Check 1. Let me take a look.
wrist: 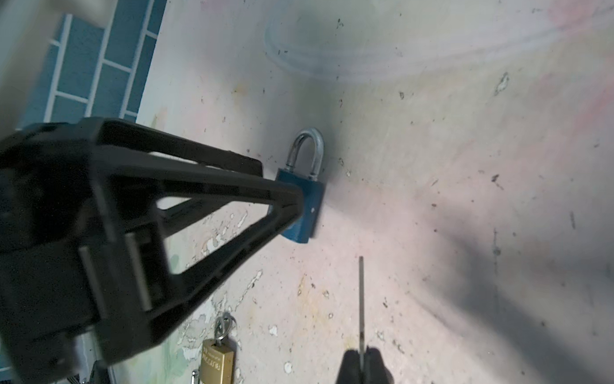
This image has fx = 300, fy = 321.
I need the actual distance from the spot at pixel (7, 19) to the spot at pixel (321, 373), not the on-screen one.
17.9 centimetres.

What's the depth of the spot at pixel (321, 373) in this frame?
16.4 centimetres.

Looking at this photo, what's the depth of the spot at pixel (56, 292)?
10.3 centimetres.

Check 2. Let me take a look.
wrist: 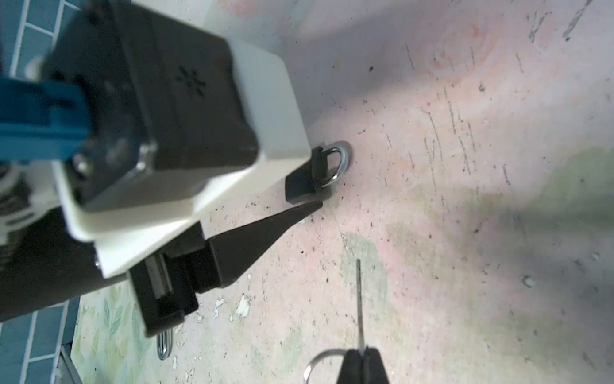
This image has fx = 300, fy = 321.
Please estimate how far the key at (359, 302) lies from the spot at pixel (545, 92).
13.5 centimetres.

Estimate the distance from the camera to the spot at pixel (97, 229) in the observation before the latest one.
10.7 centimetres.

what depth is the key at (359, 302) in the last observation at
16.9 centimetres.

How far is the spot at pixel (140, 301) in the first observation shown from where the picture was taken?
11.1 centimetres.

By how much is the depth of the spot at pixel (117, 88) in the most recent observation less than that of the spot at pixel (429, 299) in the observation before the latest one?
4.7 centimetres.

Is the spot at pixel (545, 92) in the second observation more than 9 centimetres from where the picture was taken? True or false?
True.

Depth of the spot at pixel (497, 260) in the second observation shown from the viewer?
12.2 centimetres.

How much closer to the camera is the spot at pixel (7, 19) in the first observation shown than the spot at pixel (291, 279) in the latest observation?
11.6 centimetres.

